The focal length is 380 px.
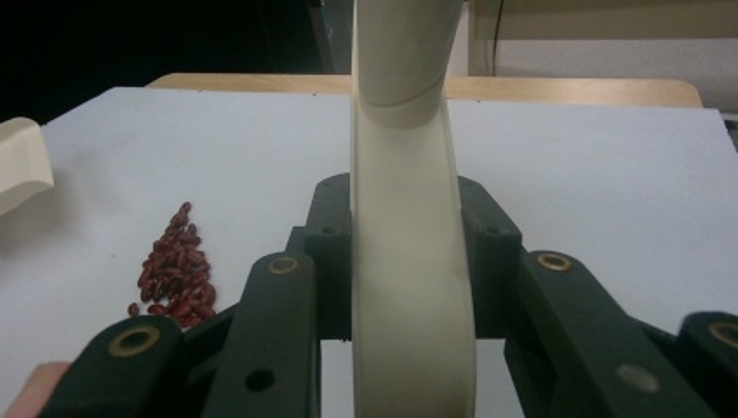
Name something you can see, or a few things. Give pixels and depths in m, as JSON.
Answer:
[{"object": "beans", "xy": [174, 265], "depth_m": 0.278}, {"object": "brush", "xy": [404, 216], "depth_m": 0.086}]

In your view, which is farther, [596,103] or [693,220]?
[596,103]

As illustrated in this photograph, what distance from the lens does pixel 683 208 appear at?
245 mm

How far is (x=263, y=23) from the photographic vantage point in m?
1.341

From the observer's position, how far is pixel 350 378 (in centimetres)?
19.9

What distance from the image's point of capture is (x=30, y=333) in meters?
0.258

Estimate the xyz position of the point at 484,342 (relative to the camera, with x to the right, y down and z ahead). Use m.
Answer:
(0.062, 0.071, 0.201)

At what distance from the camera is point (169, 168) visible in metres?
0.396

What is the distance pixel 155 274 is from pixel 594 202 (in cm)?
31.8

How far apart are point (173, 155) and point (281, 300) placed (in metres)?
0.412

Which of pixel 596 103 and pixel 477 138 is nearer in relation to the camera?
pixel 477 138

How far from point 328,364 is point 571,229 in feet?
0.579

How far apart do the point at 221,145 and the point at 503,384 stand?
0.358m

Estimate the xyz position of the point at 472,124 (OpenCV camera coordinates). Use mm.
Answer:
(100, -81, 363)

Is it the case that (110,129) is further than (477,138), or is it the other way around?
(110,129)

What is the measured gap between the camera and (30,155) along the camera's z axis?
0.358 m

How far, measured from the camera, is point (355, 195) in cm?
8.9

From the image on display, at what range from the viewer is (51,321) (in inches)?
10.37
